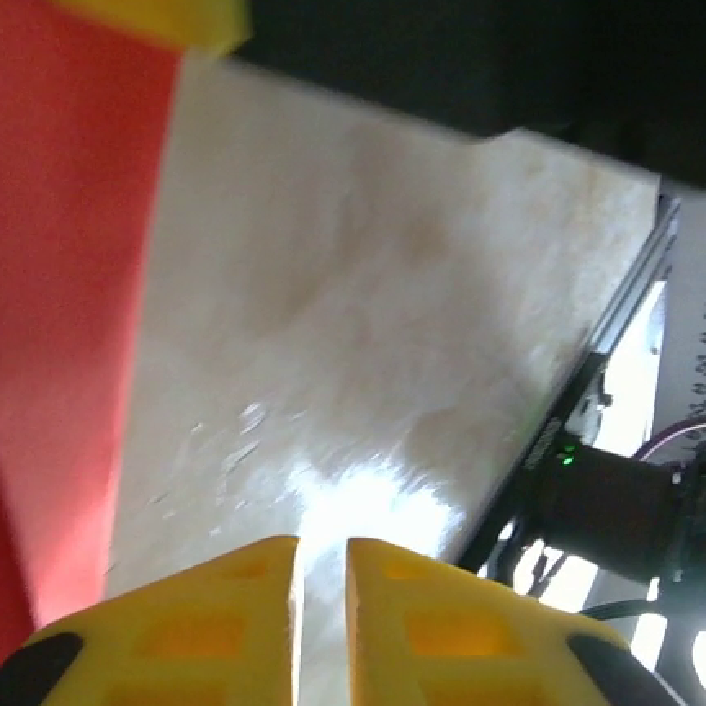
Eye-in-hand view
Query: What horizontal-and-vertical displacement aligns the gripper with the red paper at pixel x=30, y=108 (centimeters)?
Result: 4.6 cm to the left, 6.0 cm up
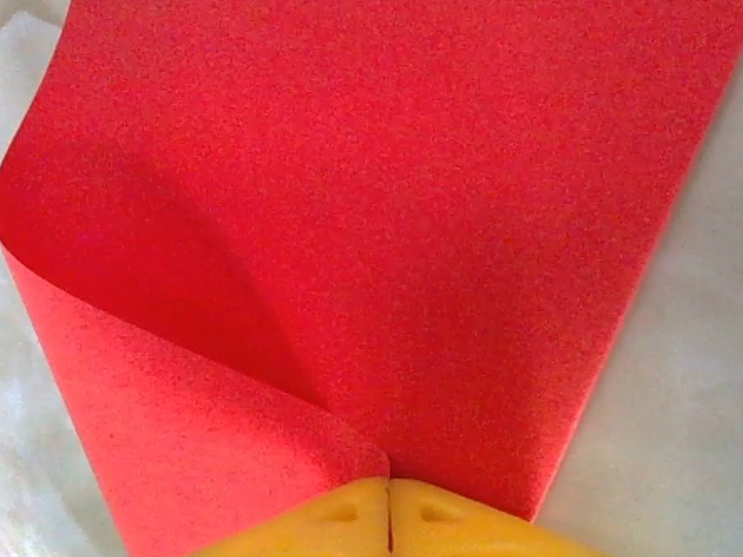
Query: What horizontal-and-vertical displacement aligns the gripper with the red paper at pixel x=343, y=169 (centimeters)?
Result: 0.6 cm to the left, 4.6 cm up
